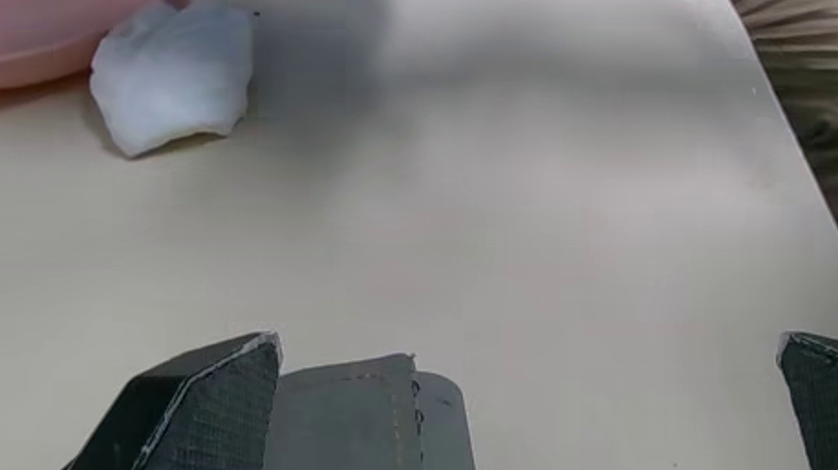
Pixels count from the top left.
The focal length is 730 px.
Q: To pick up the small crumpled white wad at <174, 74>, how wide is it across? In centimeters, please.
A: 6.8 centimetres
